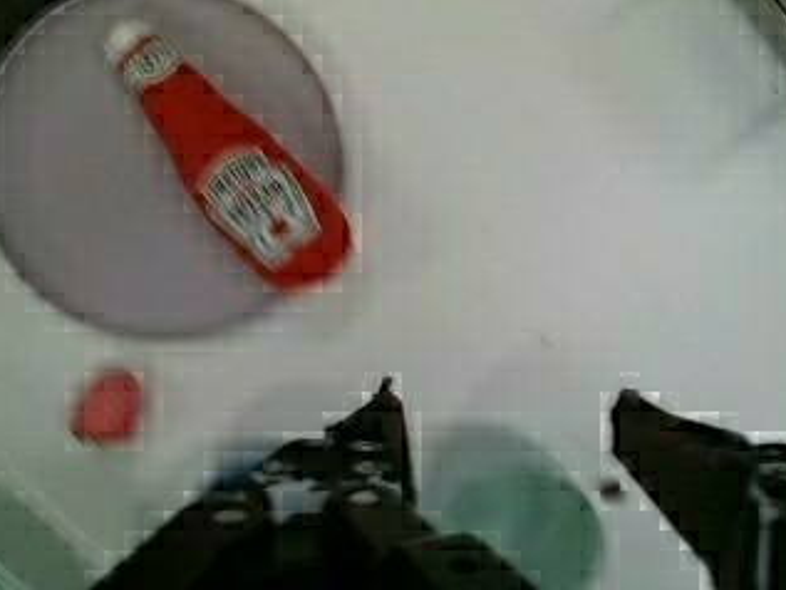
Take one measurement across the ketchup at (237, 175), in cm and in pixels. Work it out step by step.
True size ≈ 21.5 cm
Edges: (108, 46), (334, 272)
Apparent size = √((334 − 108)² + (272 − 46)²) = 320 px
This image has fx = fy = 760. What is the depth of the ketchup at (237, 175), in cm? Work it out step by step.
Distance from the camera = focal length × true size ÷ apparent size = 760 × 21.5 ÷ 320 = 51.1 cm
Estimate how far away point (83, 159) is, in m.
0.523
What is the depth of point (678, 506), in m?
0.150
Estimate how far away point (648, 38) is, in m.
0.556
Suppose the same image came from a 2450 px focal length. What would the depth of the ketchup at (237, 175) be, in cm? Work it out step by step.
Distance from the camera = focal length × true size ÷ apparent size = 2450 × 21.5 ÷ 320 = 164.6 cm
